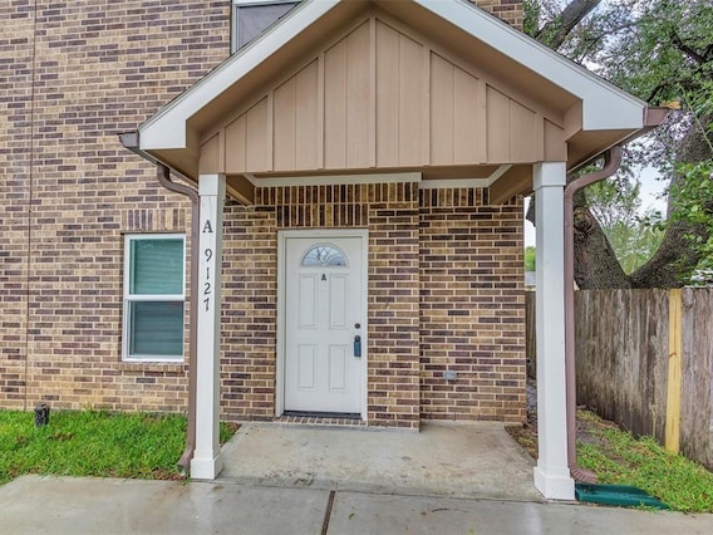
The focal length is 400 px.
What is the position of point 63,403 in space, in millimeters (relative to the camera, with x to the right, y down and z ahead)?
(-3874, 1800, 5111)

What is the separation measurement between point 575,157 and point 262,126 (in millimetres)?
2799

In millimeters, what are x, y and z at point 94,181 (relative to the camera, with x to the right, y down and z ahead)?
(-3458, -1134, 5125)

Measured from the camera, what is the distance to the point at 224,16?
5.07 meters

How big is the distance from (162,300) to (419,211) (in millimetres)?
3513

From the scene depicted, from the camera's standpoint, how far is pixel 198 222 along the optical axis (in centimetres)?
363

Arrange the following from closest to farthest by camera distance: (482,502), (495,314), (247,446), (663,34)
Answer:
(482,502) → (247,446) → (495,314) → (663,34)

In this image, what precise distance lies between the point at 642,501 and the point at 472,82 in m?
3.64

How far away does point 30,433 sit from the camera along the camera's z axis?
14.1 ft

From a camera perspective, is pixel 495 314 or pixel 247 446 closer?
pixel 247 446

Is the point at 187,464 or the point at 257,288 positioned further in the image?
the point at 257,288

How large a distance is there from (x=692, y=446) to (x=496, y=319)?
211cm

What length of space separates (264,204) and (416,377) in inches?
112

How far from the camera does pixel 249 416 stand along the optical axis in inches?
193

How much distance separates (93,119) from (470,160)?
4.89 metres

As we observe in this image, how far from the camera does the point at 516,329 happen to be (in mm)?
4937

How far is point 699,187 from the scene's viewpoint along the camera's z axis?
4.92 meters

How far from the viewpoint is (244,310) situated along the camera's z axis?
4995 millimetres

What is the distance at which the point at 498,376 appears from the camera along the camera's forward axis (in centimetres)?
492

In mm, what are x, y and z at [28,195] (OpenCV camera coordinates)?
(-4416, -969, 5183)

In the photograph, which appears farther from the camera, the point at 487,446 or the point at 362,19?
the point at 487,446

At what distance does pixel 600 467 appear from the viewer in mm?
3831

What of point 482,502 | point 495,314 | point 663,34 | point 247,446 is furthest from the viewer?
point 663,34
